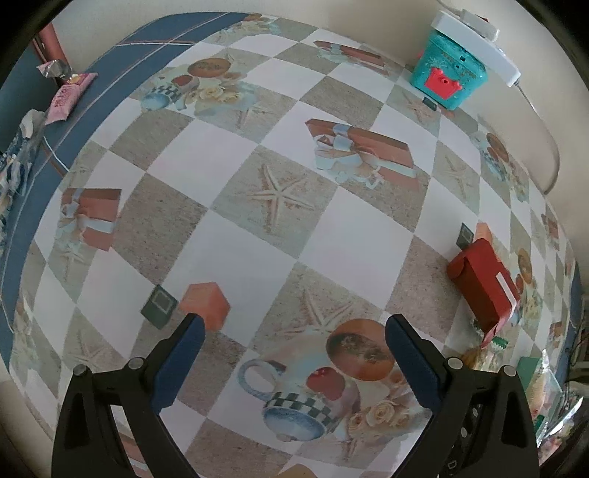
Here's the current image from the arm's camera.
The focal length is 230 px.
What is the depth value of the spot at <363, 280> in centimeters?
Answer:
14 centimeters
The spot at <453, 286> to the spot at <165, 192>, how far in centimeters?
Answer:
23 centimeters
Find the depth of the spot at <284, 232>. [centimeters]
Answer:
14 centimeters
Say the depth of the spot at <165, 192>. [centimeters]
Answer:
14 centimeters
The spot at <276, 61> and the spot at <379, 370>: distance in centimeters?
Answer:
30 centimeters
How far off is the spot at <462, 123> from whoever took this picture in centimeters?
Answer:
19 centimeters
